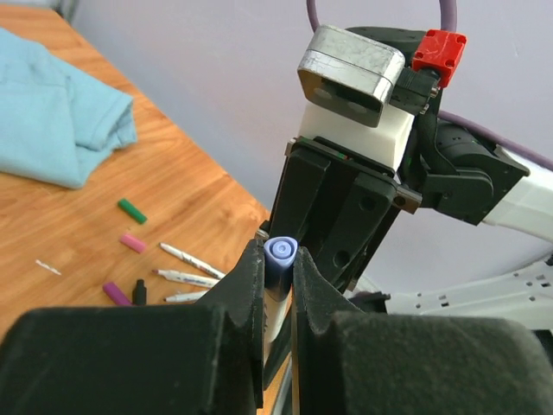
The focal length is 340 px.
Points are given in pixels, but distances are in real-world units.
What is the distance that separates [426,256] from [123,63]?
2.465ft

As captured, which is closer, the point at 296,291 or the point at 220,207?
the point at 296,291

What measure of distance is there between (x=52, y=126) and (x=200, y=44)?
33.2cm

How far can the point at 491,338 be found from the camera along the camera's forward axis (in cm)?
3.2

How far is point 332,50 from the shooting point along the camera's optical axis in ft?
0.47

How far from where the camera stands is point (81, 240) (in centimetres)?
38.2

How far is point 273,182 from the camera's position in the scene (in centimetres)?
71.4

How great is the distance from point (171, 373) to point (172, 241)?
46.0 cm

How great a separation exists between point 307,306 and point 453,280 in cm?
74.8

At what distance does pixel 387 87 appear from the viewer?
0.14m

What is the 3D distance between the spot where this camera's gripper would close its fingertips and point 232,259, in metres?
0.39

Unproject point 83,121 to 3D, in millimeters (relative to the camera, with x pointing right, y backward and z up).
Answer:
(-272, -458, 122)

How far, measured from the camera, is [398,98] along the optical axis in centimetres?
14.8

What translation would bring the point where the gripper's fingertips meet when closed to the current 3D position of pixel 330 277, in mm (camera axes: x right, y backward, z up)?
(27, -32, -18)

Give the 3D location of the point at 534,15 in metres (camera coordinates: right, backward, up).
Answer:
(0.371, -0.491, 0.287)

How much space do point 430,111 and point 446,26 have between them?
78 millimetres

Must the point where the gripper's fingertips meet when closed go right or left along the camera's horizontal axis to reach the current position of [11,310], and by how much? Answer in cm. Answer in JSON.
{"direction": "left", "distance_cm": 24.0}

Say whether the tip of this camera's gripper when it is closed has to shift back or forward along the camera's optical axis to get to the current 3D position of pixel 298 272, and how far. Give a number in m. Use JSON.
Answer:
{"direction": "back", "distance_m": 0.041}

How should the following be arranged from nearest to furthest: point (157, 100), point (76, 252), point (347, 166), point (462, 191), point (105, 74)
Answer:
point (347, 166) → point (462, 191) → point (76, 252) → point (105, 74) → point (157, 100)

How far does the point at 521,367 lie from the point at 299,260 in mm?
91

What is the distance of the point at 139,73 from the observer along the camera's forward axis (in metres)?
0.69

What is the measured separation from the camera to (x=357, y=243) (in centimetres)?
17.7

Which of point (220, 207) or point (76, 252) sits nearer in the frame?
point (76, 252)

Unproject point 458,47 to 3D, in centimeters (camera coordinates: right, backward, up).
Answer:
(7.7, -14.6, 7.1)

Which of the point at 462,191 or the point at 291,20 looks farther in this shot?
the point at 291,20

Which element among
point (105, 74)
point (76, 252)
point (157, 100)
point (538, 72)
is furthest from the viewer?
point (157, 100)

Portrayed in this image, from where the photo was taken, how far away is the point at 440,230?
682mm
